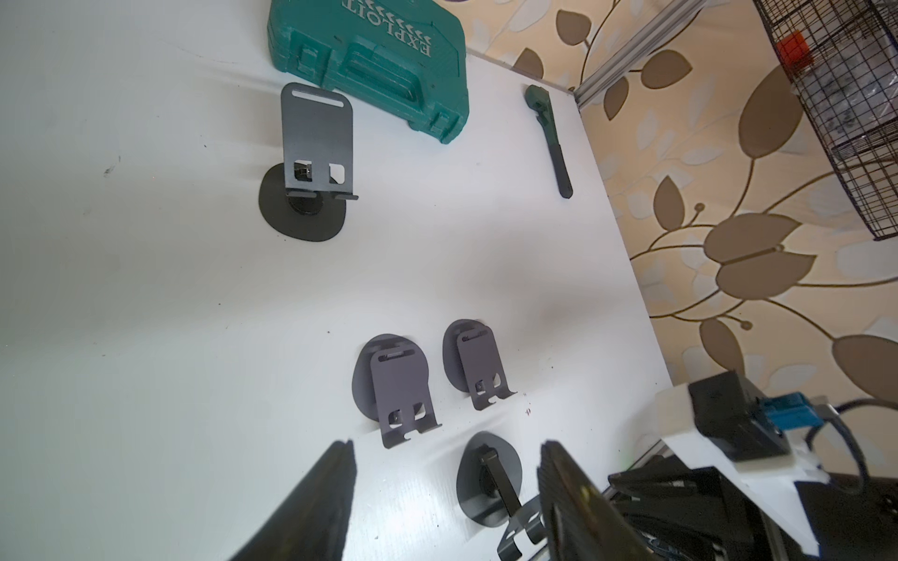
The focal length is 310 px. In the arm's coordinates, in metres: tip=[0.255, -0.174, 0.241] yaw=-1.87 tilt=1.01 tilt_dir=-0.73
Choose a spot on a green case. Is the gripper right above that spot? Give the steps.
Green case: at (381, 49)
Going straight down, the gripper lands at: (299, 436)
Gap right in the picture ≈ 0.010 m
Gap up in the picture ≈ 0.396 m
Picture right, in the arm's axes = (cos(yaw), sin(yaw)) = (cos(-1.87), sin(-1.87)) = (-0.295, -0.956)
Picture up, in the arm's axes = (-sin(yaw), cos(yaw)) = (0.956, -0.295)
Move = gap right * picture right + gap up * picture up = 0.010 * (-0.295, -0.956) + 0.396 * (0.956, -0.295) = (0.376, -0.126) m
Target = tip + move = (0.255, -0.174) + (0.376, -0.126) = (0.631, -0.300) m
Distance to move = sqrt(0.376^2 + (-0.126)^2) = 0.397 m
Lined up (within 0.02 m)? 0.397 >= 0.02, so no
